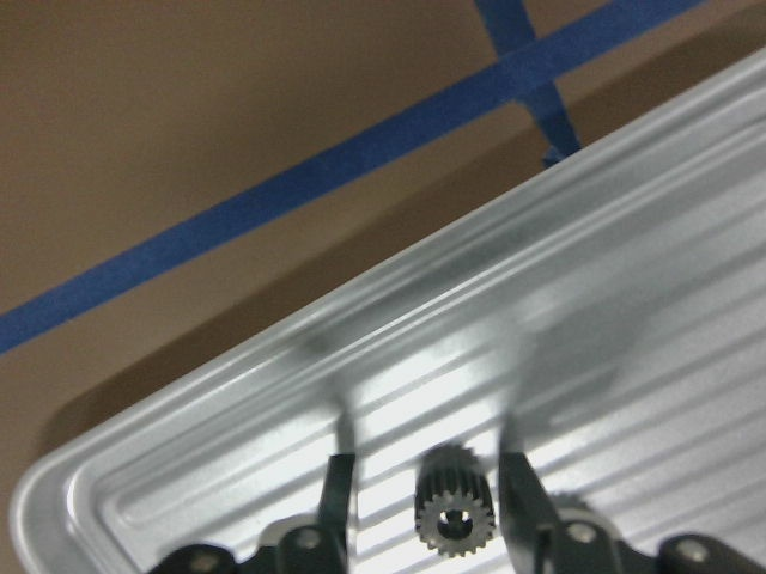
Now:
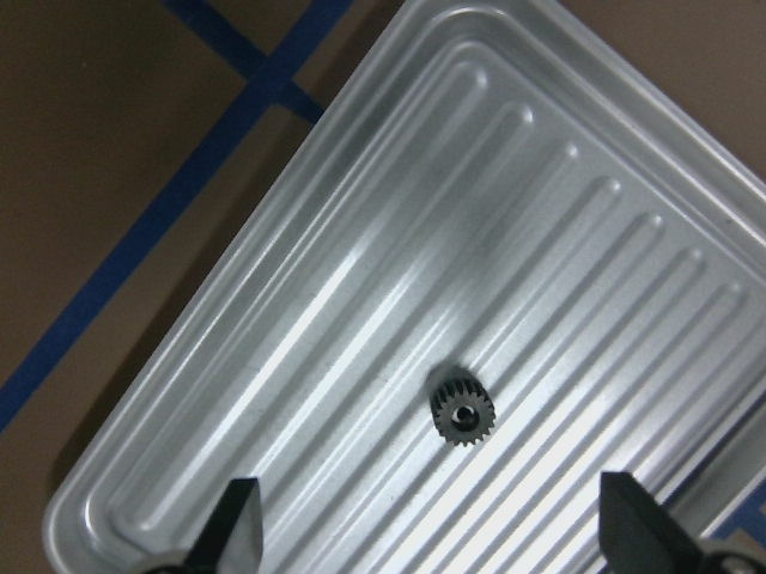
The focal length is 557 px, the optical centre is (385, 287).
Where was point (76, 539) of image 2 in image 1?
[49, 508]
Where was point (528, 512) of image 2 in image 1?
out of view
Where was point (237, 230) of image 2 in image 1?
[397, 236]
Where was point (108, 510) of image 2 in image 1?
[100, 488]
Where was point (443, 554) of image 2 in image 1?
out of view
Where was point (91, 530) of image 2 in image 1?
[70, 504]
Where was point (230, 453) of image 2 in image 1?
[269, 487]
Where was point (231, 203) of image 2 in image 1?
[405, 201]
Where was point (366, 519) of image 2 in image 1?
out of view
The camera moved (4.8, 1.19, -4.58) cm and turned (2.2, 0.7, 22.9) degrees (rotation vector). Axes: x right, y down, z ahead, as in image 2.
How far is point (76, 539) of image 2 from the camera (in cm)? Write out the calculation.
In image 1: (49, 508)
Lens distortion: small
With the camera's turn undone = (49, 508) rotated by (-2.2, -0.7, -22.9) degrees = (153, 653)
Disparity in y = 653 − 539 = 114 px
Pixels from centre = 653 − 287 = 366 px
Depth = (focal length × move down − pixels from centre × move ahead) / disparity = (557 × 1.19 − 366 × (-4.58)) / 114 = (662.83 − (-1676.28)) / 114 = 2339.11 / 114 = 20.5 cm
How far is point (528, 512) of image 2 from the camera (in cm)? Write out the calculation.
In image 1: out of view, so can't triangulate
Depth by eye ≈ 21.1 cm
